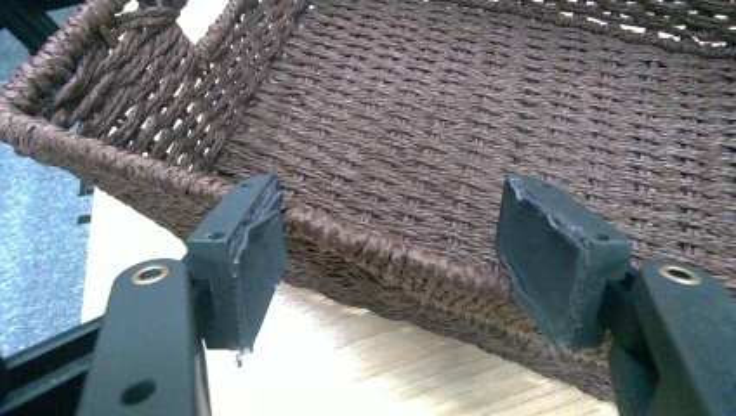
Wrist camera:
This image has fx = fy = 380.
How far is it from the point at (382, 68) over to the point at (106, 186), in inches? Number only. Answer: 7.8
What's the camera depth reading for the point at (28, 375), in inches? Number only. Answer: 2.4
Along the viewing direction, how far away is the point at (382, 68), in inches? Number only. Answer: 11.2
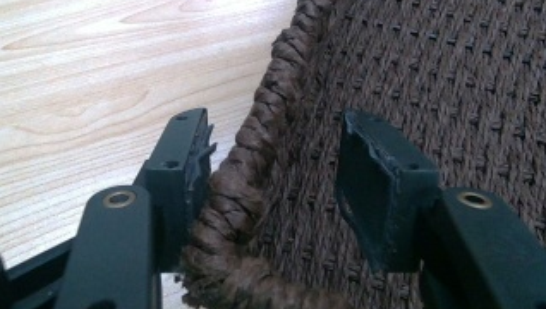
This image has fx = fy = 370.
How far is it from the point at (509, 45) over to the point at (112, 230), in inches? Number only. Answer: 10.2
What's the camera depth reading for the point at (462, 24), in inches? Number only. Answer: 9.6
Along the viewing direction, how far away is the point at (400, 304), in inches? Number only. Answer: 6.8
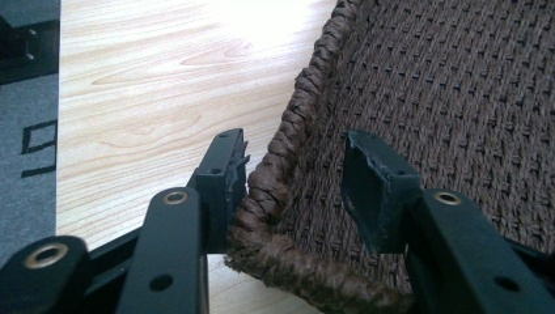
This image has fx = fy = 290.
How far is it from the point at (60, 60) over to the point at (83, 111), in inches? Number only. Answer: 2.6
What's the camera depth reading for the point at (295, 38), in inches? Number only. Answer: 10.2
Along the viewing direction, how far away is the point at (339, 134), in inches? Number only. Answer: 8.5
